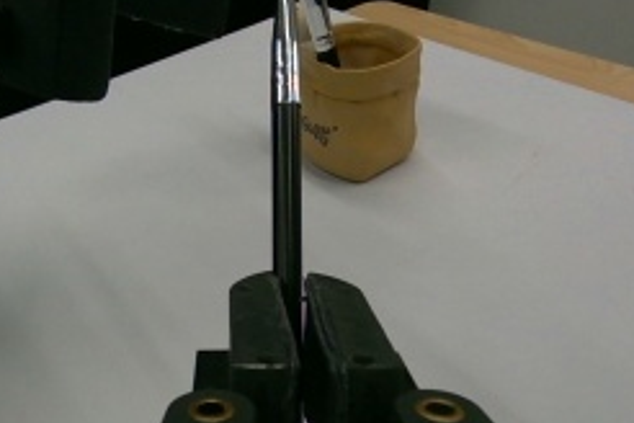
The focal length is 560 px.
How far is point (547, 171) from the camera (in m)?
0.351
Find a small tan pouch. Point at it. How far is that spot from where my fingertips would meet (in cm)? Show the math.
Where the fingertips would meet: at (285, 318), depth ≈ 11.2 cm
Small tan pouch: at (356, 94), depth ≈ 32.9 cm
Ahead = object depth - fingertip depth = 32.9 - 11.2 = 21.7 cm
Right of the fingertips ≈ 5.9 cm
Down from the fingertips ≈ -11.9 cm
Distance = sqrt(ahead^2 + right^2 + down^2) = sqrt(21.7^2 + 5.9^2 + (-11.9)^2) = 25.4 cm
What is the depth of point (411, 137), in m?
0.365
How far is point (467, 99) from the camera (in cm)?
43.0
